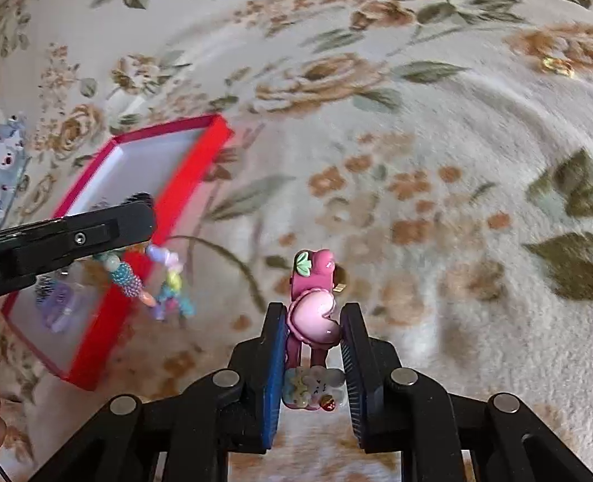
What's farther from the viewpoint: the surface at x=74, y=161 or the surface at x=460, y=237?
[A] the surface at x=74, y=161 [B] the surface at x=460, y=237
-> [A] the surface at x=74, y=161
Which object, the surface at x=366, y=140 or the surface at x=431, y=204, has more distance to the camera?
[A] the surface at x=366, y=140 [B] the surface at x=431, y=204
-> [A] the surface at x=366, y=140
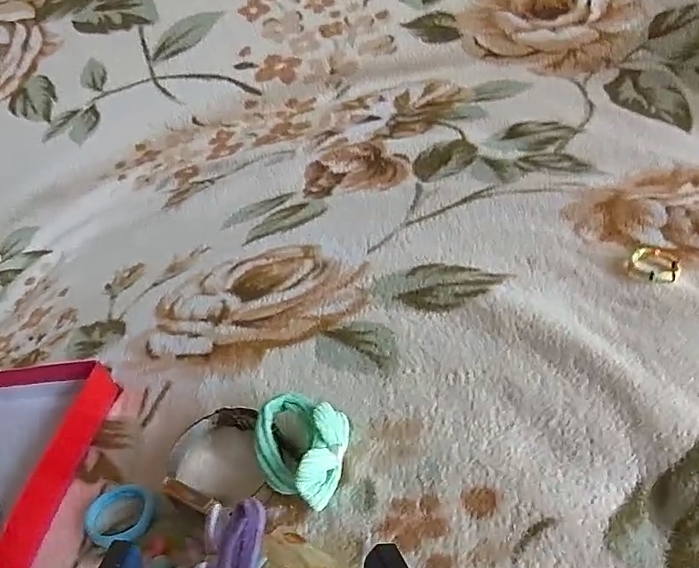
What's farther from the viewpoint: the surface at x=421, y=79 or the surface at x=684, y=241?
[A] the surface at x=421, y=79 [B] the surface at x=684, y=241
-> [A] the surface at x=421, y=79
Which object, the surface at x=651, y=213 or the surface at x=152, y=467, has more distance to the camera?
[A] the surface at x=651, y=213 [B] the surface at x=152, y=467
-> [A] the surface at x=651, y=213
